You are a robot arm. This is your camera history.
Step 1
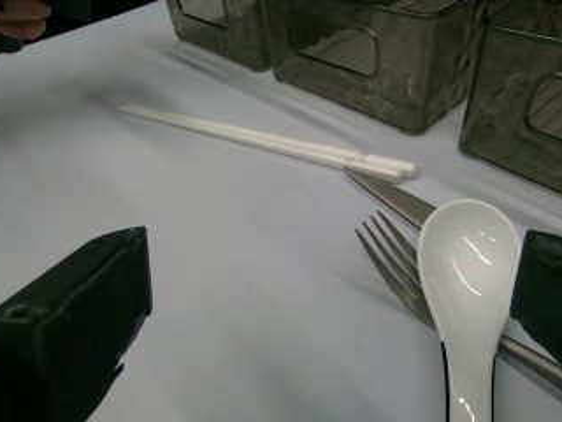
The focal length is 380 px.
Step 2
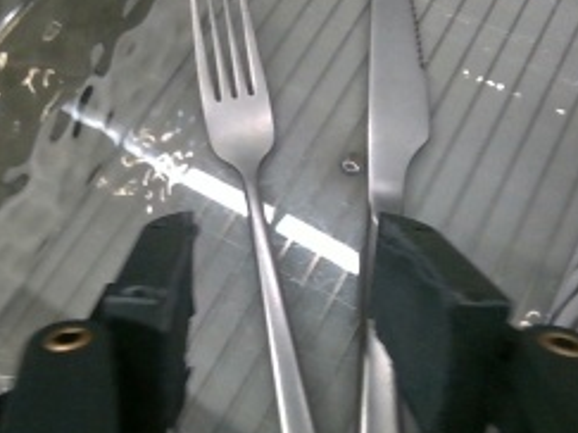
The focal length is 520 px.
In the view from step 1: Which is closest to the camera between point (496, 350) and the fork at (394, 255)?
Point (496, 350) is nearer.

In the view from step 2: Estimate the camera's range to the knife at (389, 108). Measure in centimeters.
It's 18.7 centimeters away.

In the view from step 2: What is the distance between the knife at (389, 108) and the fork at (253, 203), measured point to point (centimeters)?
Best guess: 6.0 centimeters.

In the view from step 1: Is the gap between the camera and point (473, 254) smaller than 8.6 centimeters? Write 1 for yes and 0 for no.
0

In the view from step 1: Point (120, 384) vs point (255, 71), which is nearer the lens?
Point (120, 384) is the nearer one.

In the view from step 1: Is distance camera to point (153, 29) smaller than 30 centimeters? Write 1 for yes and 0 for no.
0

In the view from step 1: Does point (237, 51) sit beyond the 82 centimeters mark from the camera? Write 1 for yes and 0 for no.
0

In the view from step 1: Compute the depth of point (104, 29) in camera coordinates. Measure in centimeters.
Close to 48.8 centimeters.

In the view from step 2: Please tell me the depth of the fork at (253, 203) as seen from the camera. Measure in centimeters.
Somewhere near 17.2 centimeters.

